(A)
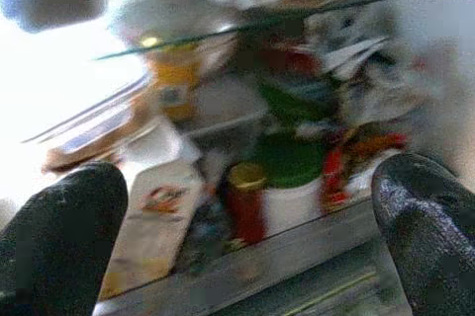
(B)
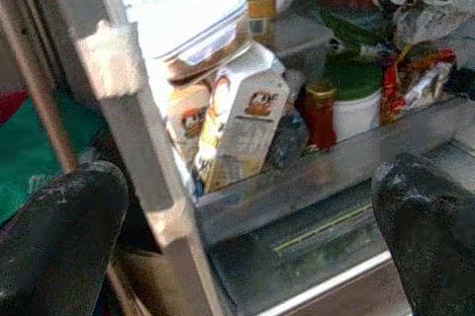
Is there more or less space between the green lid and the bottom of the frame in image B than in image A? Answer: More.
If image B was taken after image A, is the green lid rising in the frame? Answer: Yes.
